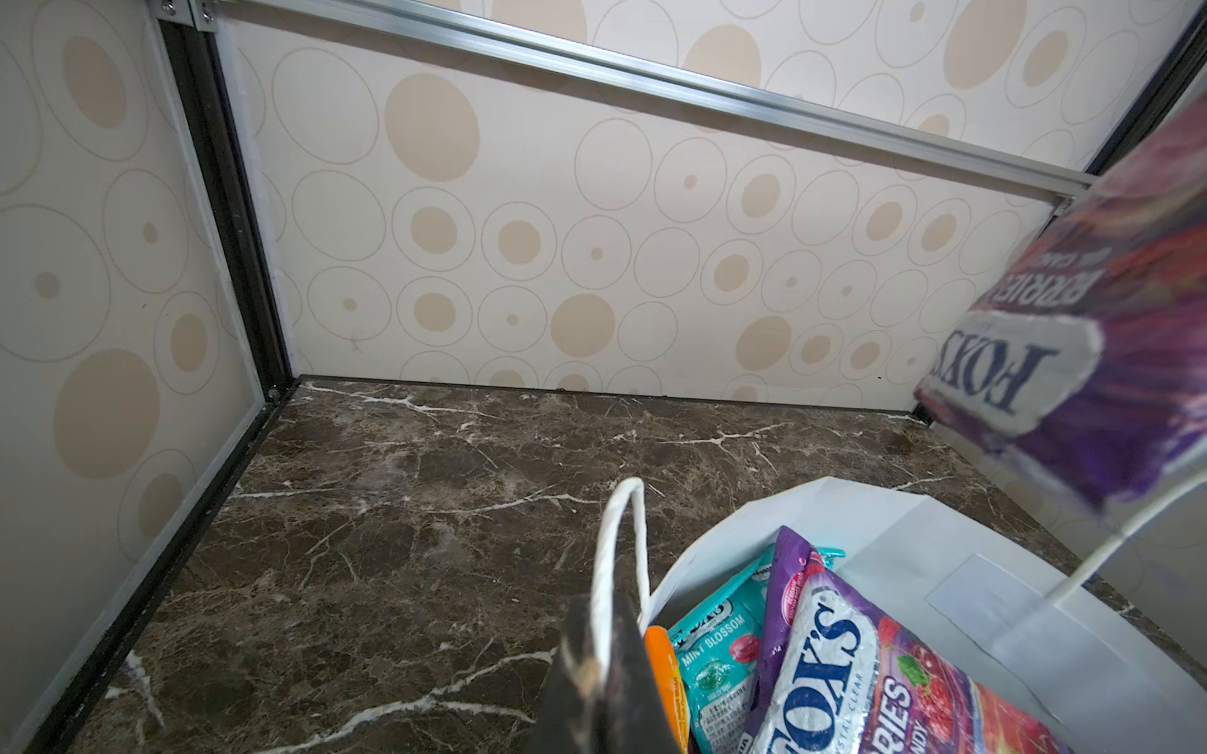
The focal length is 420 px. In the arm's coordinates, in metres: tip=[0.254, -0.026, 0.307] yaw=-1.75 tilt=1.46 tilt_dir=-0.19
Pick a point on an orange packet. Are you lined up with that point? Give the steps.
Orange packet: pixel (660, 639)
Spot straight below the gripper: (594, 620)
Gap right in the image ≈ 0.045 m
Gap up in the image ≈ 0.044 m, after correcting for the viewing angle (in raw pixels, the point is below the landing spot)
Image right, in the arm's axes = (cos(yaw), sin(yaw)) = (cos(-1.75), sin(-1.75)) = (-0.178, -0.984)
Image up, in the arm's axes = (-sin(yaw), cos(yaw)) = (0.984, -0.178)
Move = gap right * image right + gap up * image up = 0.045 * (-0.178, -0.984) + 0.044 * (0.984, -0.178) = (0.035, -0.052) m
Target = tip + move = (0.254, -0.026) + (0.035, -0.052) = (0.289, -0.078) m
Distance to move = sqrt(0.035^2 + (-0.052)^2) = 0.063 m
Lined up (within 0.02 m)? 0.063 >= 0.02, so no
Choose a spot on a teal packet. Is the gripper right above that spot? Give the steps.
Teal packet: pixel (718, 632)
Spot straight below the gripper: (594, 620)
Gap right in the image ≈ 0.081 m
Gap up in the image ≈ 0.058 m, after correcting for the viewing angle (in raw pixels, the point is below the landing spot)
Image right, in the arm's axes = (cos(yaw), sin(yaw)) = (cos(-1.75), sin(-1.75)) = (-0.178, -0.984)
Image up, in the arm's axes = (-sin(yaw), cos(yaw)) = (0.984, -0.178)
Move = gap right * image right + gap up * image up = 0.081 * (-0.178, -0.984) + 0.058 * (0.984, -0.178) = (0.043, -0.090) m
Target = tip + move = (0.254, -0.026) + (0.043, -0.090) = (0.297, -0.116) m
Distance to move = sqrt(0.043^2 + (-0.090)^2) = 0.100 m
Lined up (within 0.02 m)? 0.100 >= 0.02, so no
